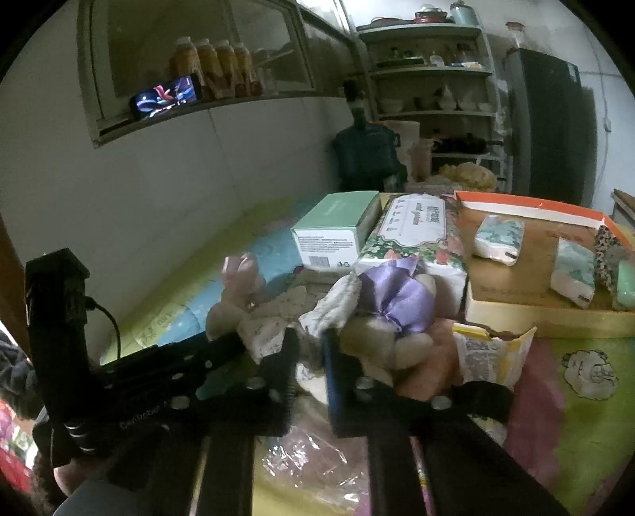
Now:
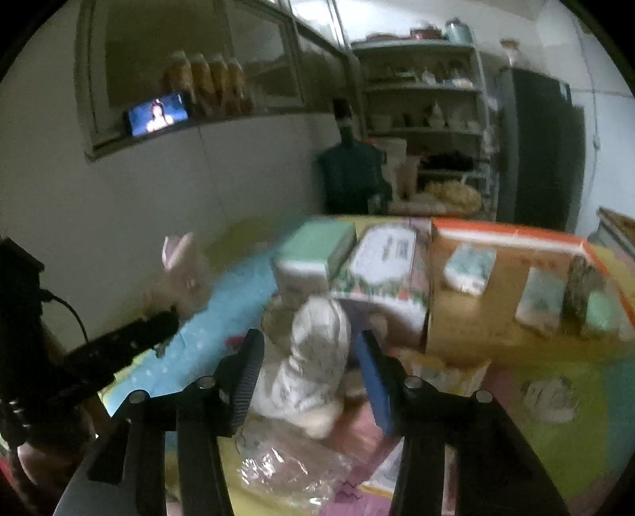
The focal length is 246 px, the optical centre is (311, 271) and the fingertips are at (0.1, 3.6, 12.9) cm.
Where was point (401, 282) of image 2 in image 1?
[437, 245]
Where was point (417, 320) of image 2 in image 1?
[458, 285]
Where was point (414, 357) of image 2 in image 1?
[455, 326]
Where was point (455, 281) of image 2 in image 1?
[487, 250]
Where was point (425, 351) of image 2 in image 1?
[465, 320]
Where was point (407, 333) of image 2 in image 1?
[447, 298]
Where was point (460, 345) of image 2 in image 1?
[500, 314]
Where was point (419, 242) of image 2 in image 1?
[449, 208]
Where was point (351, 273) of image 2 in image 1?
[383, 238]
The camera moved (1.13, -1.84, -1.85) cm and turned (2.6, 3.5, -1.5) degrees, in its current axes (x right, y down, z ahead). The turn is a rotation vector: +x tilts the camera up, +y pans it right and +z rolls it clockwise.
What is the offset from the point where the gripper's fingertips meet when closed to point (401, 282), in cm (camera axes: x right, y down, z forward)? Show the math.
Match in image 1: (437, 245)
Lens distortion: too large to triangulate
Depth by eye ≈ 19.0 cm
Right of the camera ≈ 7.2 cm
Down from the camera ≈ 1.0 cm
From the fingertips = (right, down, depth) - fingertips = (7.2, 1.0, 19.0) - (0.1, 3.6, 12.9) = (7.1, -2.6, 6.1) cm
Between the fingers? no
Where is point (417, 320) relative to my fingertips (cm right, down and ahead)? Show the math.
Match in image 1: (458, 285)
Lens distortion: too large to triangulate
Depth by eye ≈ 17.8 cm
Right of the camera ≈ 8.3 cm
Down from the camera ≈ 3.9 cm
From the fingertips = (right, down, depth) - fingertips = (8.3, 3.9, 17.8) - (0.1, 3.6, 12.9) = (8.2, 0.3, 4.9) cm
Between the fingers? no
